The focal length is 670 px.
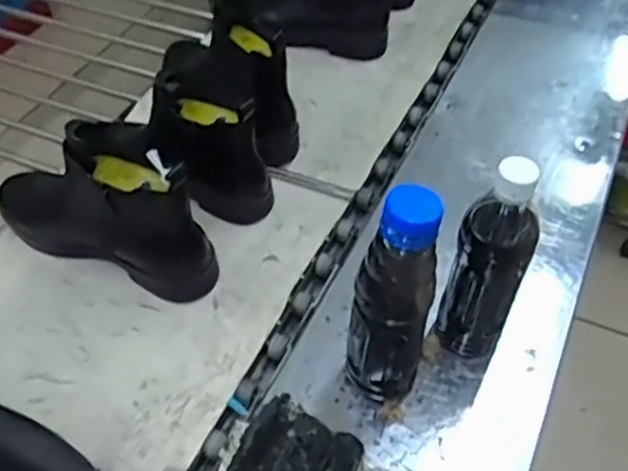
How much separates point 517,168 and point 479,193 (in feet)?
1.003

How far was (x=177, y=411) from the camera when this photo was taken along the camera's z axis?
2.050 feet

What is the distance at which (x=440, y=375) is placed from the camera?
25.06 inches

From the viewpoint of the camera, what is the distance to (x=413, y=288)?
1.642 ft

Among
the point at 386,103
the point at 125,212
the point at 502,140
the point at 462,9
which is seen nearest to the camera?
the point at 125,212

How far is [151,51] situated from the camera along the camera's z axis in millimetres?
1019

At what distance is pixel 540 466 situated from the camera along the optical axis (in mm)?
1498

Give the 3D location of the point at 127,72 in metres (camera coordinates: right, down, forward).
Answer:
(-0.278, -0.243, 0.997)

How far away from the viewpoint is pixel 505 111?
0.860m

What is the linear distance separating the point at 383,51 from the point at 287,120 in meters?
0.251

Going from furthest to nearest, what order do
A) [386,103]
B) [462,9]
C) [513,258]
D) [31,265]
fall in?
1. [462,9]
2. [386,103]
3. [31,265]
4. [513,258]

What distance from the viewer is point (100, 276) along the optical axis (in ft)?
2.382

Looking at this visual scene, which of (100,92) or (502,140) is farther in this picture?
(100,92)

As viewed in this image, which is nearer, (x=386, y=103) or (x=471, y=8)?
(x=386, y=103)

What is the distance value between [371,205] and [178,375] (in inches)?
12.07

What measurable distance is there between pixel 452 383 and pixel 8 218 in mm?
515

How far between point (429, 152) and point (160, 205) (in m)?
0.359

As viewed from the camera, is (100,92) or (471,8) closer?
(100,92)

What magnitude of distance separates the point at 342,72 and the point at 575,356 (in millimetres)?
840

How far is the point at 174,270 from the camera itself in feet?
2.252

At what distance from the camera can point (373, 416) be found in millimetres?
590

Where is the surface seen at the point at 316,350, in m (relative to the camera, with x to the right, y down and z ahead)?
(0.002, 0.107, 0.625)

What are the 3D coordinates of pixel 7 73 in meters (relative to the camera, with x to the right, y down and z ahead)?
(-0.470, -0.249, 1.024)
